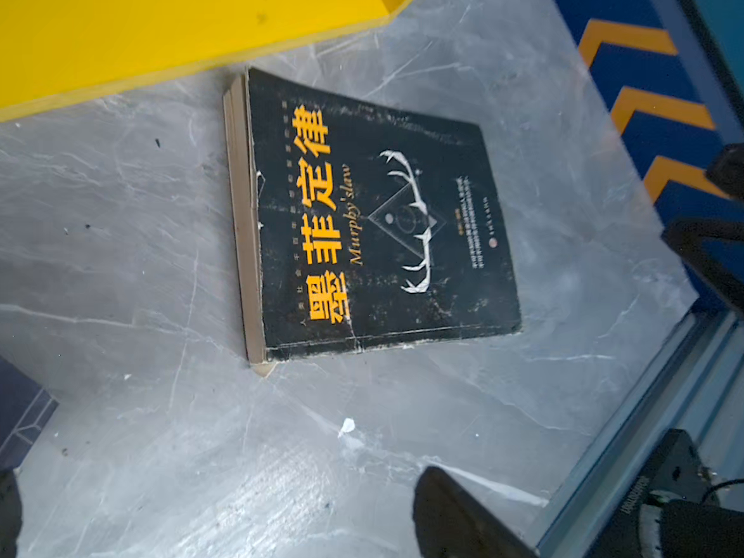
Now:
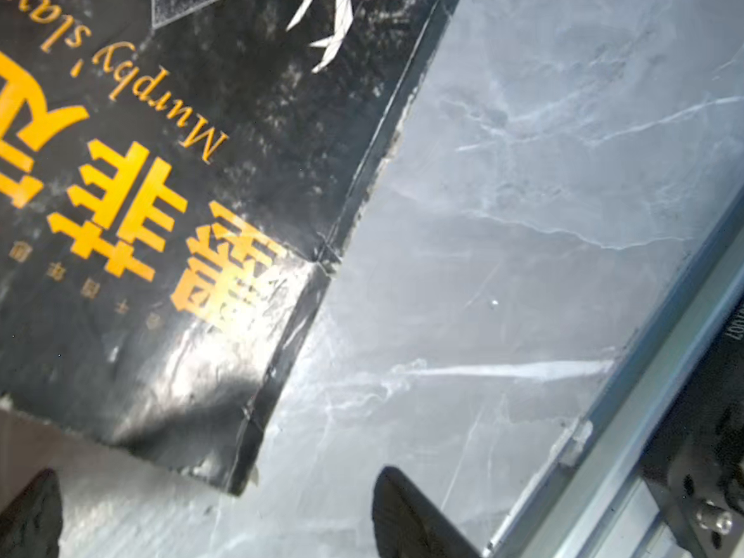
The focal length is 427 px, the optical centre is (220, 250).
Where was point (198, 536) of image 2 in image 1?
[320, 519]
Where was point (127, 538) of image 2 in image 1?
[288, 504]
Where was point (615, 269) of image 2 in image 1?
[546, 440]
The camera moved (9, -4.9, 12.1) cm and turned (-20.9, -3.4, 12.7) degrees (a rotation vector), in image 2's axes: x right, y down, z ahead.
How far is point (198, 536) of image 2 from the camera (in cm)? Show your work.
Match in image 1: (320, 519)
Lens distortion: small, but non-square pixels can throw off triangulation
Estimated depth ≈ 12.4 cm
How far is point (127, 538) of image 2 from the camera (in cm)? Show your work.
Match in image 1: (288, 504)
Lens distortion: small, but non-square pixels can throw off triangulation
Estimated depth ≈ 11.7 cm
